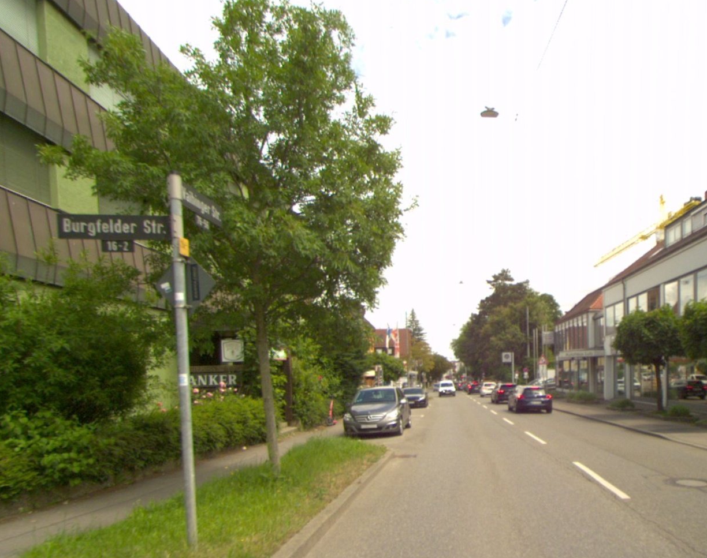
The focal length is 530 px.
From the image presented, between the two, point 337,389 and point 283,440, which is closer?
point 283,440

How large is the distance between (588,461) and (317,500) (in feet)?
17.1

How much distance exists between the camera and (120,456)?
901 centimetres

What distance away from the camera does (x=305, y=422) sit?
1916cm

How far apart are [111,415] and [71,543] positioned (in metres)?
4.46

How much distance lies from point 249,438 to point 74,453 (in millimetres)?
6331

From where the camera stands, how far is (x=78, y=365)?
833cm

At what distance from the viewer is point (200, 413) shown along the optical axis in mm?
12254

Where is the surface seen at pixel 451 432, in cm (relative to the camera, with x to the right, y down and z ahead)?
(322, 496, 1672)

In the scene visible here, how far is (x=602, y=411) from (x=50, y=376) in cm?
2029

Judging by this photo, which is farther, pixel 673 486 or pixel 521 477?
pixel 521 477

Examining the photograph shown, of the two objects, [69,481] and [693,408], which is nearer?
[69,481]

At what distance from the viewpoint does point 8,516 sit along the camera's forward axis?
7128mm

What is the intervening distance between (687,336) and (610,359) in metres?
20.1

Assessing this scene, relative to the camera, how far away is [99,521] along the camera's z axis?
23.7ft

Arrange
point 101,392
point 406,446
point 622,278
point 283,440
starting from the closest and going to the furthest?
1. point 101,392
2. point 406,446
3. point 283,440
4. point 622,278

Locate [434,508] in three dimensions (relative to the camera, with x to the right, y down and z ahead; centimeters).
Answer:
(103, 296, 647)

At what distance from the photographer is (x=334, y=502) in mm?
6759

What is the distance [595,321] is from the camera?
36115mm

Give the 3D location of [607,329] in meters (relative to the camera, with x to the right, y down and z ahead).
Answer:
(16.84, 2.86, 32.37)

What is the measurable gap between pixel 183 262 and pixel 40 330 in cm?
243

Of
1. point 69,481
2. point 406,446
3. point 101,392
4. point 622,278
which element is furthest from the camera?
point 622,278

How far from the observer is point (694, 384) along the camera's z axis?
3082 cm
